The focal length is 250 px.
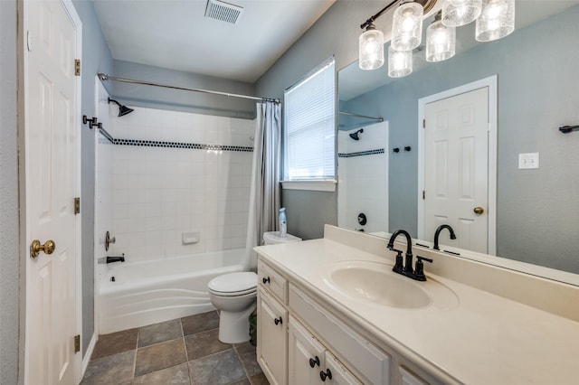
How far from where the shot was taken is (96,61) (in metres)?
1.95

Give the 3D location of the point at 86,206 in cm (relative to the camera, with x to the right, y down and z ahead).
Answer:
(-135, 9, 168)

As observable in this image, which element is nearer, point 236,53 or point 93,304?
point 93,304

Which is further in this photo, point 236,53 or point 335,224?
point 236,53

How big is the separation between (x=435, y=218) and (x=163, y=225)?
2.71 metres

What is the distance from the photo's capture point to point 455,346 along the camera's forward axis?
610 millimetres

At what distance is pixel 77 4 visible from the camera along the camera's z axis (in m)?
1.50

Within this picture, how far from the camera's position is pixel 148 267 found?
8.93 feet

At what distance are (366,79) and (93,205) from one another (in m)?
2.10

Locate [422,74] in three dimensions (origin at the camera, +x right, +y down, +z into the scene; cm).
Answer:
(65, -57, 123)

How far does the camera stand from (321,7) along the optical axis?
184 cm

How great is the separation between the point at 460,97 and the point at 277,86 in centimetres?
193

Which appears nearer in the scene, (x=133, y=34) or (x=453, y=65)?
(x=453, y=65)

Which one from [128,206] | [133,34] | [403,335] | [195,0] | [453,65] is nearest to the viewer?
[403,335]

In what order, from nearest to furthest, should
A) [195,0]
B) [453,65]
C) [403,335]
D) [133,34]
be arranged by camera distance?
[403,335] < [453,65] < [195,0] < [133,34]

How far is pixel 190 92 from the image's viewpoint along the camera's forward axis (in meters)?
2.98

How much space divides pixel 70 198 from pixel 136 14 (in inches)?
59.5

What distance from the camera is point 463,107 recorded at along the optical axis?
3.46ft

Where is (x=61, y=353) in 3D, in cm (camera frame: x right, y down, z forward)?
(-116, 83, 129)

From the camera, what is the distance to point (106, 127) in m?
2.32

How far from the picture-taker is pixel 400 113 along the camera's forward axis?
4.39ft

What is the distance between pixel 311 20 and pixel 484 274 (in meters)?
2.04

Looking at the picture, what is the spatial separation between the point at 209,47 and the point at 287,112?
0.96 meters
